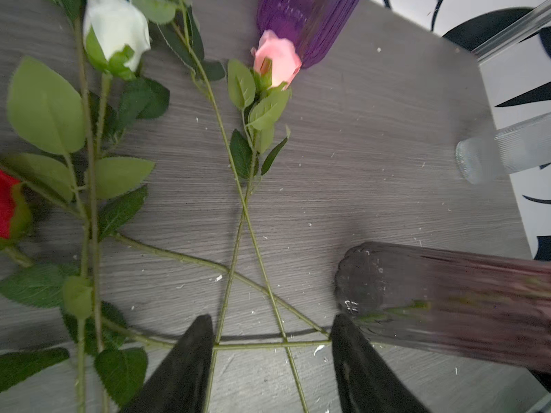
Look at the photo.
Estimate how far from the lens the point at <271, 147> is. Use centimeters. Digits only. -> 27.8
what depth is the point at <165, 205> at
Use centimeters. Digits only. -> 21.4
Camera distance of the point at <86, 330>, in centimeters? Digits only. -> 16.4
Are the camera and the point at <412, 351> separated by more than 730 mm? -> no
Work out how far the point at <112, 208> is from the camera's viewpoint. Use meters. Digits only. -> 0.185
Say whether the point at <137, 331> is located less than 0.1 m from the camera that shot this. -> no
